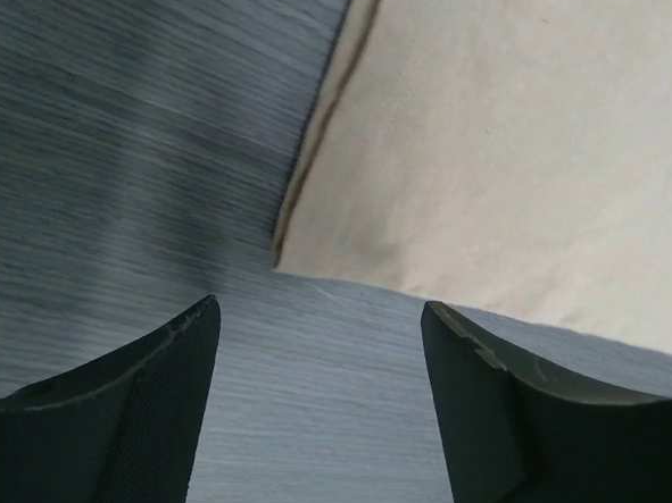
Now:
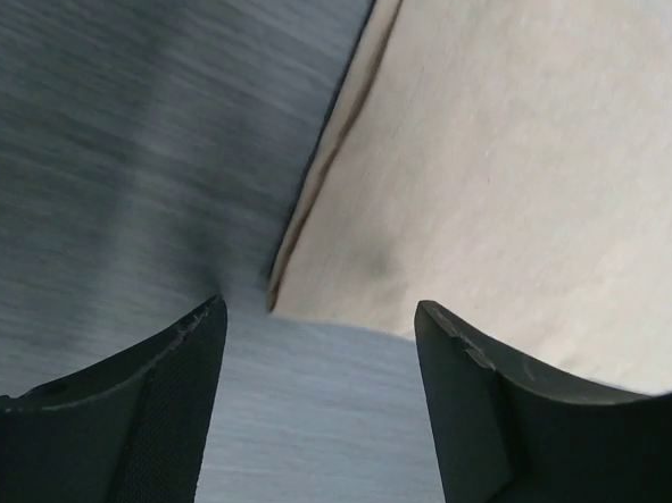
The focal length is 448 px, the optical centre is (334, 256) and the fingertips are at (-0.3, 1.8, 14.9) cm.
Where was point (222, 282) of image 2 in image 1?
[224, 239]
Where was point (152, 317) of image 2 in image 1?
[156, 276]
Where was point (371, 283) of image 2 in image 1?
[374, 239]
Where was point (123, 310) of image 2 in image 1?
[127, 270]
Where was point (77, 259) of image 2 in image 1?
[79, 218]
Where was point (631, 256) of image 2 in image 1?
[631, 208]
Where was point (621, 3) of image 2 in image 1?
out of view
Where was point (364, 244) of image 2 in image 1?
[367, 199]
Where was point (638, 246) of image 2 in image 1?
[637, 198]
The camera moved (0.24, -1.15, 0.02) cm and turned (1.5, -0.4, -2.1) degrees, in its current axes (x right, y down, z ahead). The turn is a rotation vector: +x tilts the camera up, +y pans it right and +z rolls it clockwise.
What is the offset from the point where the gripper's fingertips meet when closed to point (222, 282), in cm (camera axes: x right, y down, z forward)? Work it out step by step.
In image 1: (224, 239)
Lens distortion: small
Corrected for the turn = (224, 239) rotated by (-1.5, 0.4, 2.1) degrees = (228, 247)
Disparity in y = 247 - 282 = -35 px
Pixels from centre = 247 - 256 = -9 px
Depth = (focal length * move down - pixels from centre * move ahead) / disparity = (448 * (-1.15) - (-9) * 0.02) / (-35) = (-515.2 - (-0.18)) / (-35) = -515.02 / (-35) = 14.7 cm
Right of the camera = (x - centre x) * depth / focal length = (222 - 334) * 14.7 / 448 = -3.7 cm
Down from the camera = (y - centre y) * depth / focal length = (282 - 256) * 14.7 / 448 = 0.9 cm
From the fingertips = (right, down, depth) - fingertips = (-3.7, 0.9, 14.7) - (-0.3, 1.8, 14.9) = (-3.4, -0.9, -0.2) cm
Would closing now pinch that exact spot? maybe
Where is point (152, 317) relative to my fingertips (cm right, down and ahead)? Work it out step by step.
In image 1: (156, 276)
Lens distortion: small
Corrected for the turn = (156, 276) rotated by (-1.5, 0.4, 2.1) degrees = (159, 281)
Disparity in y = 281 - 317 = -36 px
Pixels from centre = 281 - 256 = 25 px
Depth = (focal length * move down - pixels from centre * move ahead) / disparity = (448 * (-1.15) - 25 * 0.02) / (-36) = (-515.2 - 0.5) / (-36) = -515.7 / (-36) = 14.3 cm
Right of the camera = (x - centre x) * depth / focal length = (152 - 334) * 14.3 / 448 = -5.8 cm
Down from the camera = (y - centre y) * depth / focal length = (317 - 256) * 14.3 / 448 = 1.9 cm
From the fingertips = (right, down, depth) - fingertips = (-5.8, 1.9, 14.3) - (-0.3, 1.8, 14.9) = (-5.5, 0.1, -0.6) cm
Would closing now pinch that exact spot? no
